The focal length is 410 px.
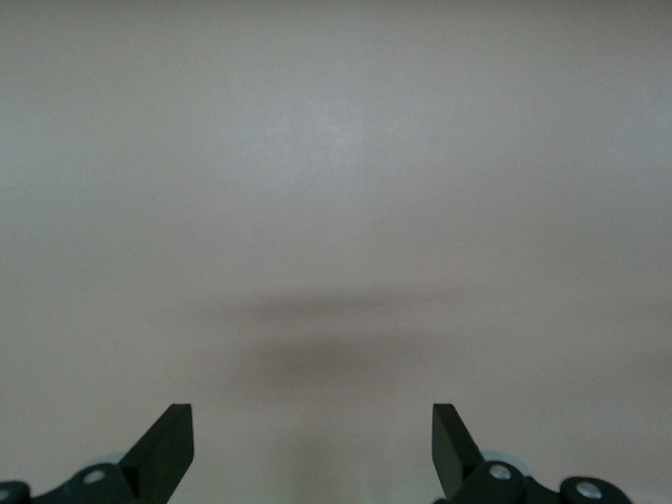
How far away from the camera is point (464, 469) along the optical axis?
109 millimetres

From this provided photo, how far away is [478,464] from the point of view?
111mm

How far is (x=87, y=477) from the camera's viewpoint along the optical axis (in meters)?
0.100

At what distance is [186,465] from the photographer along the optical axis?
0.477 feet

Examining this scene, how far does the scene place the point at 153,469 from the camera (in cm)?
11.9

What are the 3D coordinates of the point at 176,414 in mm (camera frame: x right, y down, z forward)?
(-55, 53, 137)

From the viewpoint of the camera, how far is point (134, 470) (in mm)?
111

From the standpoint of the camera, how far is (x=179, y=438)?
0.452 feet

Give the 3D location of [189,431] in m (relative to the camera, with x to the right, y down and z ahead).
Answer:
(-0.055, 0.064, 0.149)

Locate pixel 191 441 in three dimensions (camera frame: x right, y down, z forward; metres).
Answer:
(-0.056, 0.070, 0.152)

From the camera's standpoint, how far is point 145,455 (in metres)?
0.115

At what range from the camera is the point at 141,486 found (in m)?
0.111
